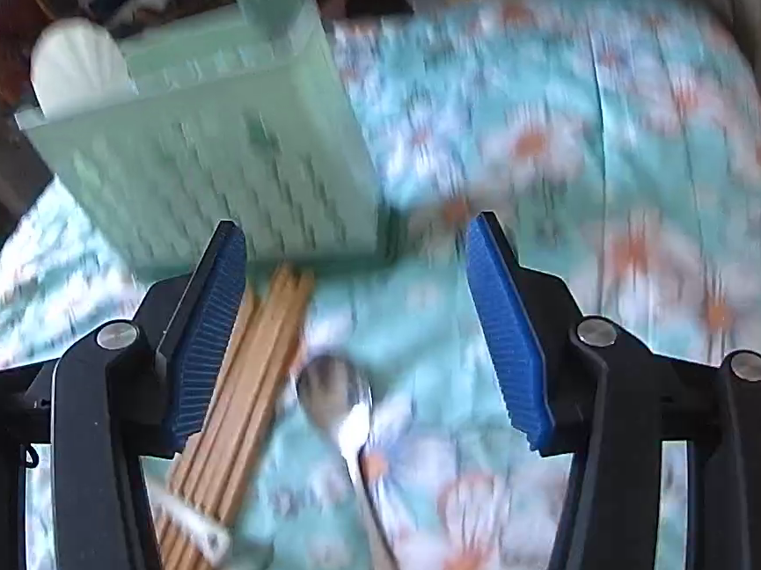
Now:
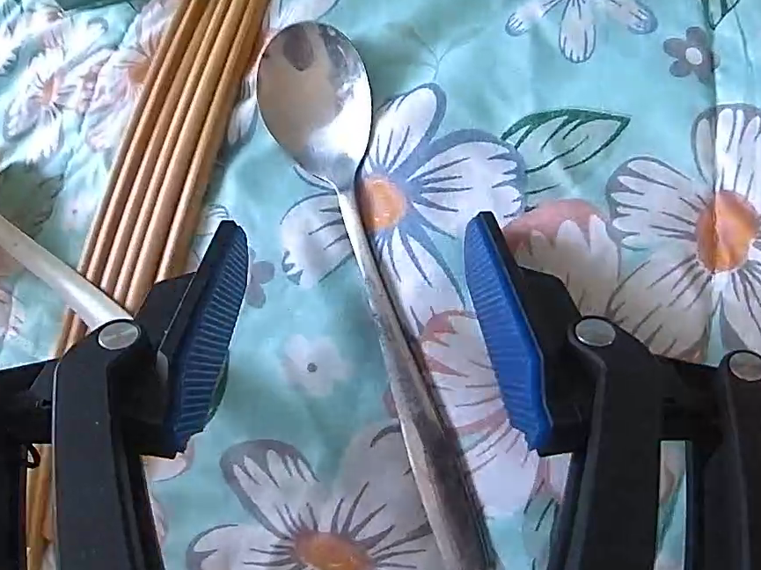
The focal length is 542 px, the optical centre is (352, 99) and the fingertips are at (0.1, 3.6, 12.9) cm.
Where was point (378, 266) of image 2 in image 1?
[370, 501]
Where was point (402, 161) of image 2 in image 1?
[388, 444]
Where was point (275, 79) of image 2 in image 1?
[311, 389]
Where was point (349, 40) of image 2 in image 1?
[359, 365]
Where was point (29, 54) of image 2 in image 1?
[109, 310]
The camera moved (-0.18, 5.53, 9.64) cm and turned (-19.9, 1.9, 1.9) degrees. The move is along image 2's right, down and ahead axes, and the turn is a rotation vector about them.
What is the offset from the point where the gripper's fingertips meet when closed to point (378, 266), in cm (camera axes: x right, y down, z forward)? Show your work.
Same point in image 1: (370, 501)
Lens distortion: too large to triangulate
Depth by eye ≈ 13.5 cm
Right of the camera = (x - centre x) × depth / focal length = (378 - 352) × 13.5 / 542 = 0.6 cm
Down from the camera = (y - centre y) × depth / focal length = (266 - 99) × 13.5 / 542 = 4.2 cm
Offset = (right, down, depth) - fingertips = (0.6, 4.2, 13.5) - (0.1, 3.6, 12.9) = (0.5, 0.6, 0.6) cm
Between the fingers? yes
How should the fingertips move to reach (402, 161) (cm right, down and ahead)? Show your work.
Same point in image 1: (388, 444)
Lens distortion: too large to triangulate
Depth by eye ≈ 14.6 cm
Right of the camera = (x - centre x) × depth / focal length = (402 - 352) × 14.6 / 542 = 1.3 cm
Down from the camera = (y - centre y) × depth / focal length = (161 - 99) × 14.6 / 542 = 1.7 cm
Offset = (right, down, depth) - fingertips = (1.3, 1.7, 14.6) - (0.1, 3.6, 12.9) = (1.2, -1.9, 1.7) cm
Between the fingers? no
